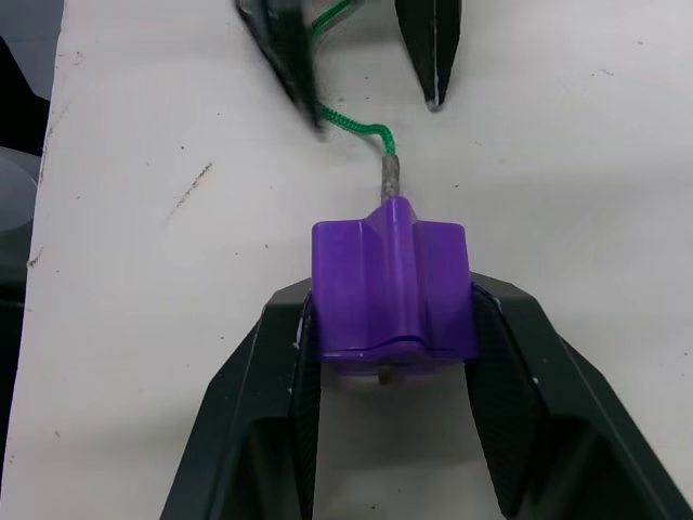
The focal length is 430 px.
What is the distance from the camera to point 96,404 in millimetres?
94

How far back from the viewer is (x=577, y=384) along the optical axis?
61 mm

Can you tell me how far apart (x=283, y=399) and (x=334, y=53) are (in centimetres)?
11.1

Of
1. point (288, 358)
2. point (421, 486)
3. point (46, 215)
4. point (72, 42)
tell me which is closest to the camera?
point (288, 358)

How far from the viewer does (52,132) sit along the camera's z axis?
12.2 centimetres

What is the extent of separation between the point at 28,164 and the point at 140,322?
25.0 cm

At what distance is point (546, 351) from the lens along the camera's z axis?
6.5 cm

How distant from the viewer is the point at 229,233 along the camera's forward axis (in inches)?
4.34

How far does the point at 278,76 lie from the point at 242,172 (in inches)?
1.24

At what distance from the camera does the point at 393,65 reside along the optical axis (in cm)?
13.1

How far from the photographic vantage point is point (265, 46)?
11.4 cm

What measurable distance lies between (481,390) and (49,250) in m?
0.11

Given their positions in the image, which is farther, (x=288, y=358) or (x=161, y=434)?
(x=161, y=434)

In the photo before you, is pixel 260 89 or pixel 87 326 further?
pixel 260 89

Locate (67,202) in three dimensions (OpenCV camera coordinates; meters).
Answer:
(-0.076, -0.015, 0.114)

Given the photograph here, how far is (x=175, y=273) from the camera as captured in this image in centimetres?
10.6

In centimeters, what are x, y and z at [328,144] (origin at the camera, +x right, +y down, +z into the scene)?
(-0.5, -3.2, 12.0)

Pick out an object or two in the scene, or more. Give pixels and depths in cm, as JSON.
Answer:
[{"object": "purple block", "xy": [392, 287], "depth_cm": 7.4}]
